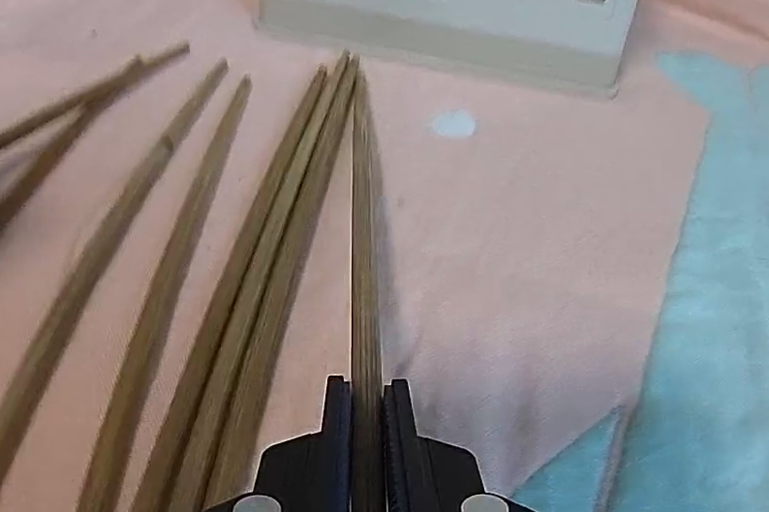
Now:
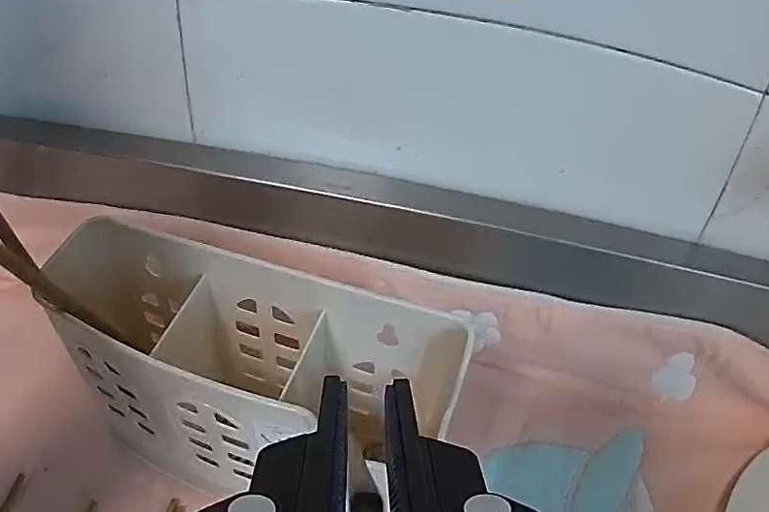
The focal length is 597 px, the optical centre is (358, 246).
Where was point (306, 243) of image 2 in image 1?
out of view
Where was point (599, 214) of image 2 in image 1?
out of view
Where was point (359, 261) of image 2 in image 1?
out of view
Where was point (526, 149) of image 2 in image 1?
out of view
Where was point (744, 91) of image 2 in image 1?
out of view
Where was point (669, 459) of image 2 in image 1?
out of view
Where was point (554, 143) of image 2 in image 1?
out of view
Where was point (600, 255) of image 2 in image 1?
out of view
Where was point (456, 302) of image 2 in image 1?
out of view
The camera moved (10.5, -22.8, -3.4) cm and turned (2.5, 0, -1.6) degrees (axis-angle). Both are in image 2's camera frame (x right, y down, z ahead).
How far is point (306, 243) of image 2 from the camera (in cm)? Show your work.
Same point in image 1: out of view, so can't triangulate
Estimated depth ≈ 37.8 cm
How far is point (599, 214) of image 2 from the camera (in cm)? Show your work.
Same point in image 1: out of view, so can't triangulate
Estimated depth ≈ 33.8 cm
